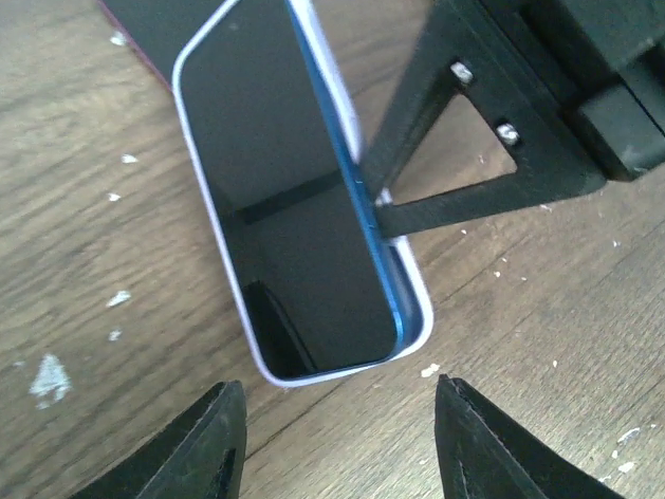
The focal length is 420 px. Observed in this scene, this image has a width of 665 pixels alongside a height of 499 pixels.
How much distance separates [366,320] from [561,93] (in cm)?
8.6

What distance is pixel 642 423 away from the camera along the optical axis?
187mm

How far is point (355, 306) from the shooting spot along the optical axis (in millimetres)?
142

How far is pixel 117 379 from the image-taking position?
0.593 feet

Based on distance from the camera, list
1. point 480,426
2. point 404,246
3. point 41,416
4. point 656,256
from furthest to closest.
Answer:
1. point 656,256
2. point 41,416
3. point 404,246
4. point 480,426

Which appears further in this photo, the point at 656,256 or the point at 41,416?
the point at 656,256

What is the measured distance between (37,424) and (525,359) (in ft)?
0.715

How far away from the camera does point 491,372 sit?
191 mm

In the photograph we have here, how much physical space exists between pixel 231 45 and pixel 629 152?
144 millimetres

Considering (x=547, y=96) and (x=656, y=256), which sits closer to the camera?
(x=547, y=96)

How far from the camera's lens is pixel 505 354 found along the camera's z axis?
0.639ft

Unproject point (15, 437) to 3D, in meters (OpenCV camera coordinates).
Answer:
(-0.131, 0.078, 0.170)

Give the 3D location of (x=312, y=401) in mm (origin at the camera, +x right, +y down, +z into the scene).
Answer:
(-9, 67, 182)

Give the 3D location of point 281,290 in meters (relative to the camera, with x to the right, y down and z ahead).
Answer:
(-0.020, 0.016, 0.164)

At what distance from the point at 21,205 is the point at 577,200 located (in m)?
0.291

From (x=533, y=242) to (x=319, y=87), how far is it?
5.59 inches

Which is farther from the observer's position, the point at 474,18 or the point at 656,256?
the point at 656,256

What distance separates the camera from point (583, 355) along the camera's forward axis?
19.7 cm

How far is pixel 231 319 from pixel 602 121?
0.527 ft

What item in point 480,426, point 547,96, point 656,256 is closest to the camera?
point 480,426

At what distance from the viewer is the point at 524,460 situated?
0.059m

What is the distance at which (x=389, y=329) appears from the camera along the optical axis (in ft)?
0.441

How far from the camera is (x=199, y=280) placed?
19.8 centimetres
